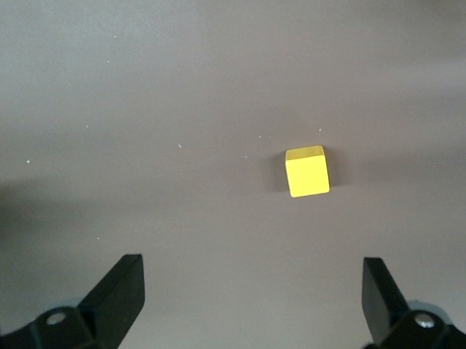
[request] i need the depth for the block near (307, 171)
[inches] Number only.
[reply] 18.0
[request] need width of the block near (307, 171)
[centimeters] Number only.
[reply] 4.9
